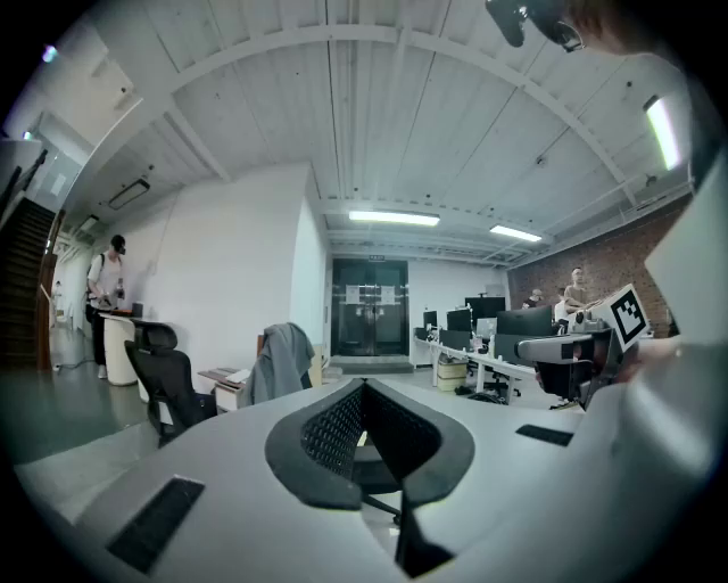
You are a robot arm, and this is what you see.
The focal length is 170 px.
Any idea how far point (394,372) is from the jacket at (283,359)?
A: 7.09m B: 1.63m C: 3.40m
C
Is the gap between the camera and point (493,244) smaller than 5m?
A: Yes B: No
A
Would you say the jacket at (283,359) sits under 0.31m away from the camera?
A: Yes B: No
B
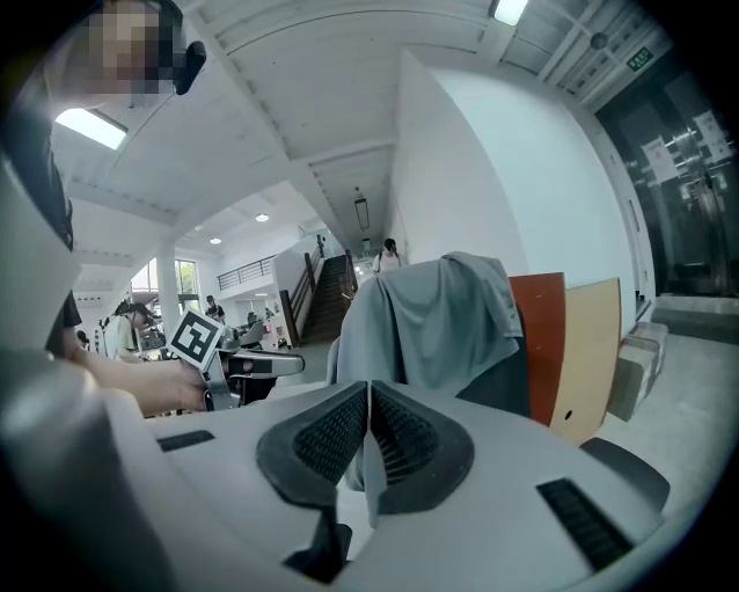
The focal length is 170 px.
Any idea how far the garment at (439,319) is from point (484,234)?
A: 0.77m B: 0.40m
A
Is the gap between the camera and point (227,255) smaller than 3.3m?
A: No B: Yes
A
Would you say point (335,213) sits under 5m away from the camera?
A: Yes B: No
A
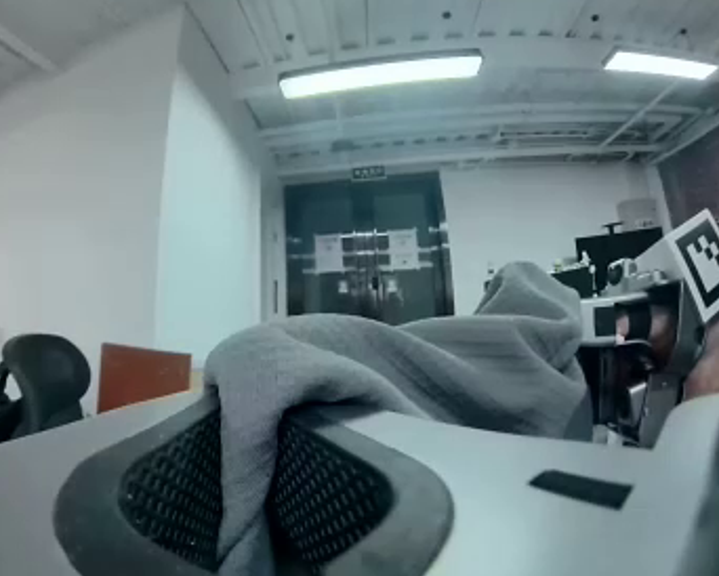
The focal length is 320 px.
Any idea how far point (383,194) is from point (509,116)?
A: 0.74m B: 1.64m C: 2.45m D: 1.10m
B
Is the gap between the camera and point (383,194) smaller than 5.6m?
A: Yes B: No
A
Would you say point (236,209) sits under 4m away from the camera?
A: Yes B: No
A
